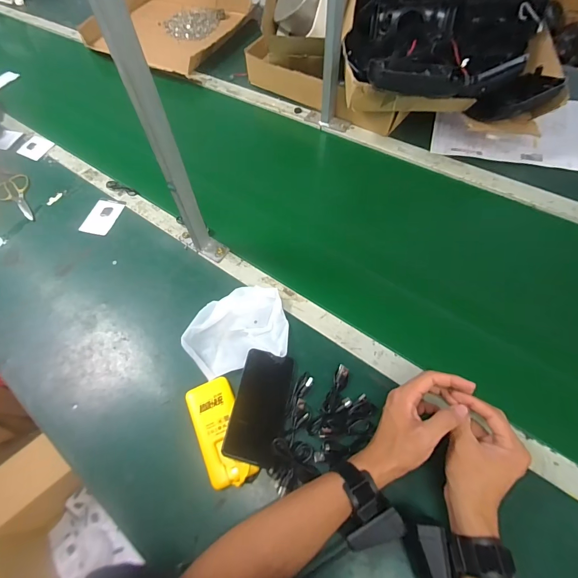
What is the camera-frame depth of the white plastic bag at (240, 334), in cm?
54.7
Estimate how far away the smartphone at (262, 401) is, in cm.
48.4
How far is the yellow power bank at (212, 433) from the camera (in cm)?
48.1
